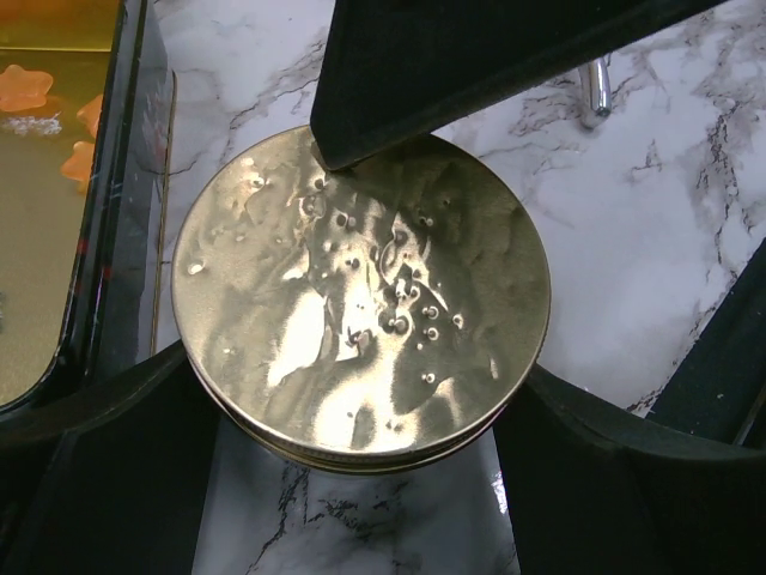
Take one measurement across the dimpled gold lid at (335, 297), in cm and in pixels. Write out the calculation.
True size ≈ 7.8 cm
Opposite edges: (172, 286), (548, 312)
Size in the image = sqrt((548 - 172)^2 + (312 - 286)^2) = 377 px
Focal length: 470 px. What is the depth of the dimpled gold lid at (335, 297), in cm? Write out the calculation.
Distance from the camera = focal length * true size / size in the image = 470 * 7.8 / 377 = 9.7 cm
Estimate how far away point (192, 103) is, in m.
0.201
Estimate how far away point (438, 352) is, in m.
0.094
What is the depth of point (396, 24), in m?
0.082
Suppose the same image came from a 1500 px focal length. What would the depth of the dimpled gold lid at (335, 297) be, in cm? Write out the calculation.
Distance from the camera = focal length * true size / size in the image = 1500 * 7.8 / 377 = 31.0 cm
